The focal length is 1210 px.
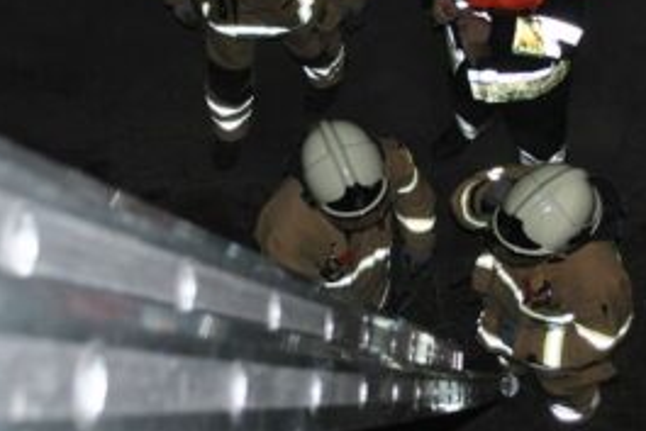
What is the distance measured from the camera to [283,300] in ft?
7.80

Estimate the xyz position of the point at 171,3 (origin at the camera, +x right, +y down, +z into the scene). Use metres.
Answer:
(-0.66, -0.94, 5.40)

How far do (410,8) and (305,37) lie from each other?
3.04 feet

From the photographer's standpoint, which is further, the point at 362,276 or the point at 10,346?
the point at 362,276

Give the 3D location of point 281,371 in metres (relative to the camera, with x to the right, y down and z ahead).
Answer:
(-0.07, 0.28, 2.21)

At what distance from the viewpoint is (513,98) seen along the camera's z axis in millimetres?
5052

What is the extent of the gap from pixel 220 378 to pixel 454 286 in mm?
3988

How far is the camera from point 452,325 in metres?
5.73

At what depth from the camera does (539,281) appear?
170 inches

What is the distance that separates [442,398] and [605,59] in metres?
2.45

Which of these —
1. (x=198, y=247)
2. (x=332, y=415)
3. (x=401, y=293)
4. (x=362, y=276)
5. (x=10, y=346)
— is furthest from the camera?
(x=401, y=293)

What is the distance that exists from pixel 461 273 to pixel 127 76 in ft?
6.57

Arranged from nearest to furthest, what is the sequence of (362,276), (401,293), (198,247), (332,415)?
(198,247) < (332,415) < (362,276) < (401,293)

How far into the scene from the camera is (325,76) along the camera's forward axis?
5.79 meters

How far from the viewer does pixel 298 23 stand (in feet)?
17.4

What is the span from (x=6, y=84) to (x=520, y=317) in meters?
3.14

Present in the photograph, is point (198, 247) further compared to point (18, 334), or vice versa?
point (198, 247)

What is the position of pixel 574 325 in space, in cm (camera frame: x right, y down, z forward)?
(91, 40, 435)

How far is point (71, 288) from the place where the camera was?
1.50 metres

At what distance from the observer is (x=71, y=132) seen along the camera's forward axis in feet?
20.4

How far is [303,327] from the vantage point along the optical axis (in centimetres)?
253

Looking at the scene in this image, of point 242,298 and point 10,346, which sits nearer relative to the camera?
point 10,346

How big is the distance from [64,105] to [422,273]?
6.76 ft
